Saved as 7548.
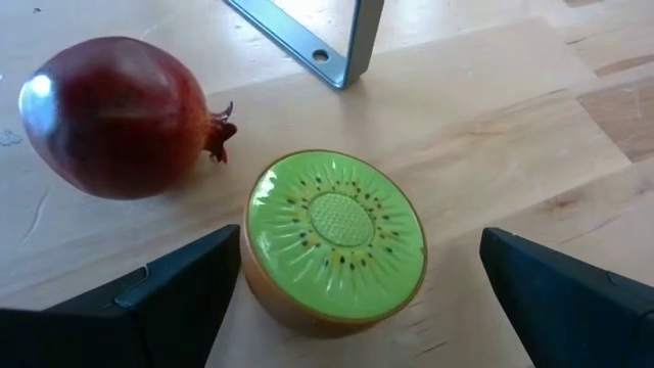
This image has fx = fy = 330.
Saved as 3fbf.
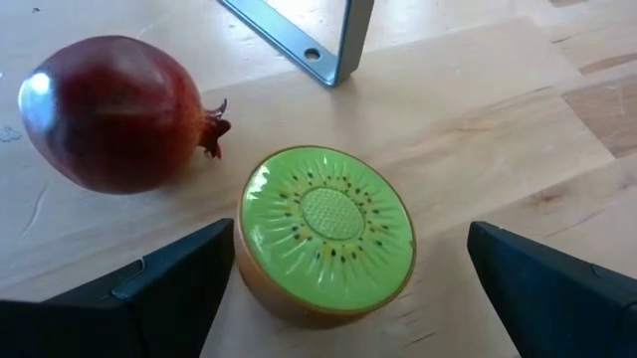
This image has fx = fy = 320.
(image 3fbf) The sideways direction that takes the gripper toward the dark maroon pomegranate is left.
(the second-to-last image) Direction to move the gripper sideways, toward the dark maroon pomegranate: left.
